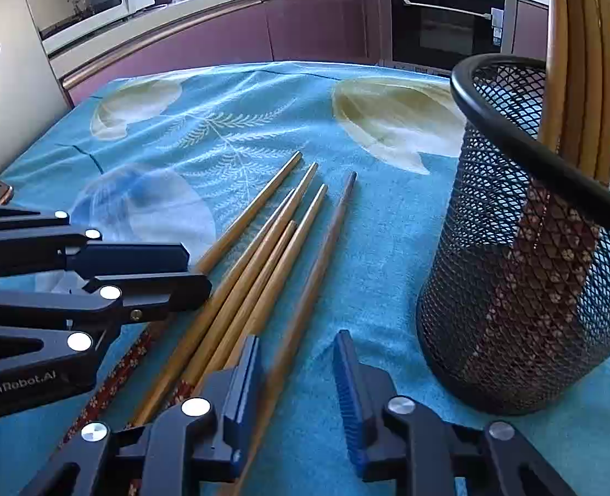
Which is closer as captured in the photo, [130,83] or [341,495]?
[341,495]

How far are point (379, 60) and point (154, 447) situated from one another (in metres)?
2.540

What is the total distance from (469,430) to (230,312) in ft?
0.338

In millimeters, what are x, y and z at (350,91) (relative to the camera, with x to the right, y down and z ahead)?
(38, -129, 256)

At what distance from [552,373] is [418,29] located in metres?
2.420

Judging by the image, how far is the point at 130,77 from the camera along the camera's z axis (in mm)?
597

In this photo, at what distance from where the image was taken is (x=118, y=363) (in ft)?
0.415

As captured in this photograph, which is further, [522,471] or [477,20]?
[477,20]

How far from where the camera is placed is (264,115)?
0.259 metres

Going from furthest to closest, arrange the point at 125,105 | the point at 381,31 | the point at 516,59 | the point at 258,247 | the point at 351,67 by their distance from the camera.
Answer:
the point at 381,31 > the point at 125,105 > the point at 351,67 > the point at 258,247 > the point at 516,59

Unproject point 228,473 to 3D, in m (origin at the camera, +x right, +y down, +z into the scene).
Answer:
(-0.017, 0.051, 0.062)

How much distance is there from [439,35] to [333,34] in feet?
2.987

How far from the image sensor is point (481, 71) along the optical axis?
7.7 centimetres

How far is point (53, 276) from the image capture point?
0.169 m

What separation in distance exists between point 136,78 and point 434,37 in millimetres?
2170

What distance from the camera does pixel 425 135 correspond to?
0.221 m

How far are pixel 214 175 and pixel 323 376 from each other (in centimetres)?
15.0

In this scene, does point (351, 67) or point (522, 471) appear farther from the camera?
point (351, 67)

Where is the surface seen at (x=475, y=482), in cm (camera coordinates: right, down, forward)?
(4.1, 5.5, 5.9)

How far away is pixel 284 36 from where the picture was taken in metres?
1.074

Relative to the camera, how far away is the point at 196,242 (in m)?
0.175

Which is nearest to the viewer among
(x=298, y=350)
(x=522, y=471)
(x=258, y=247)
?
(x=522, y=471)

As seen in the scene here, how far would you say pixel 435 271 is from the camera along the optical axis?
0.396ft
